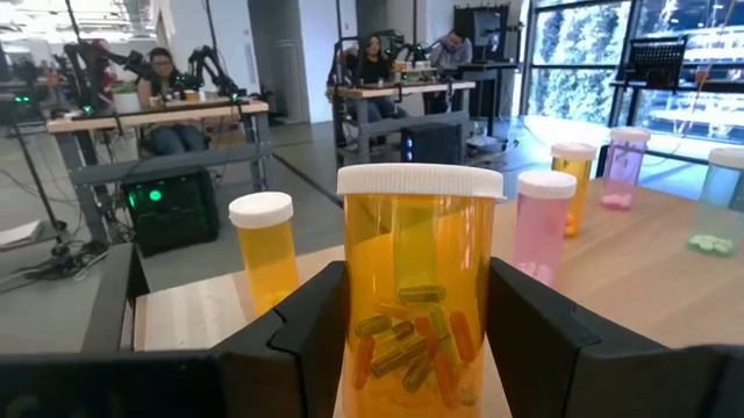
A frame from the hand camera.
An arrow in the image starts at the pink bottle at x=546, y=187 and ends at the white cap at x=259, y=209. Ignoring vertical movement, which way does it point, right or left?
left
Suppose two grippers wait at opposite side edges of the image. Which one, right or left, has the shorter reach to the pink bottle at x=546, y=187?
right
